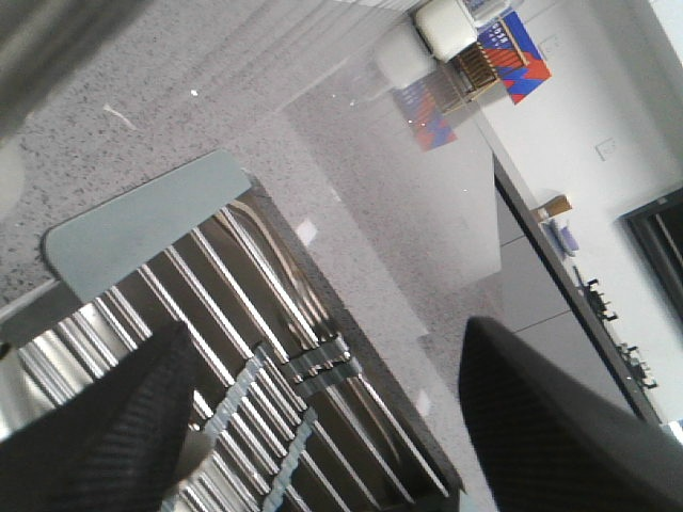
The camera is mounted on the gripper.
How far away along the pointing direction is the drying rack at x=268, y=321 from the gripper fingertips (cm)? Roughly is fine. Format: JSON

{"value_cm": 27}

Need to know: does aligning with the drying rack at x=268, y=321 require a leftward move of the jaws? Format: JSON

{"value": true}

